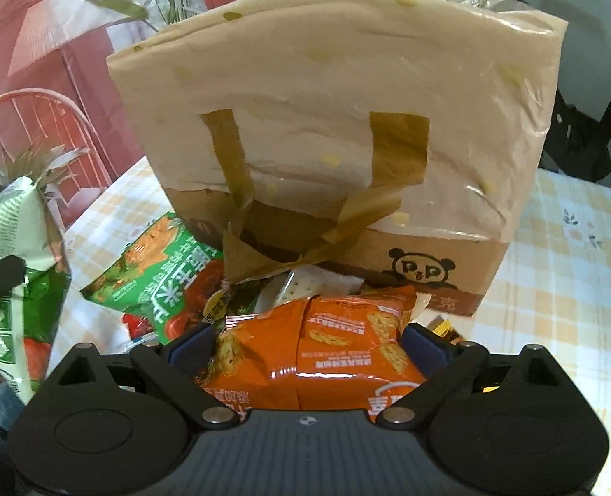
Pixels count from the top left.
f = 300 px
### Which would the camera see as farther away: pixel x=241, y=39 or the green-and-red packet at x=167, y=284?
The green-and-red packet at x=167, y=284, I'd say.

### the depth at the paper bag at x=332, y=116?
Roughly 6 in.

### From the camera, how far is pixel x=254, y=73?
Depth: 6 in.

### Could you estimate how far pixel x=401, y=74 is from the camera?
Roughly 4 in from the viewpoint.

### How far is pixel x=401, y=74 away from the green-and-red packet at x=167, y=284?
~8 in

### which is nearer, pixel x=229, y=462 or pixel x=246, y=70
Pixel x=229, y=462 is in front.

